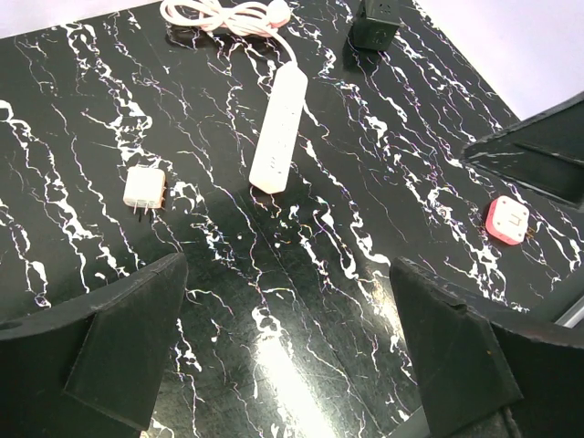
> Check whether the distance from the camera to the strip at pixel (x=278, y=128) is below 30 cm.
No.
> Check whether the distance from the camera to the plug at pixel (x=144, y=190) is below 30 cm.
No.
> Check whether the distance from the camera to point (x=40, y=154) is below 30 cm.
No.
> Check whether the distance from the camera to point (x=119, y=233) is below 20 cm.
No.
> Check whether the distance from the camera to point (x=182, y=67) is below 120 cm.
Yes.
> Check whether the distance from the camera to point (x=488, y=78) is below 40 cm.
No.
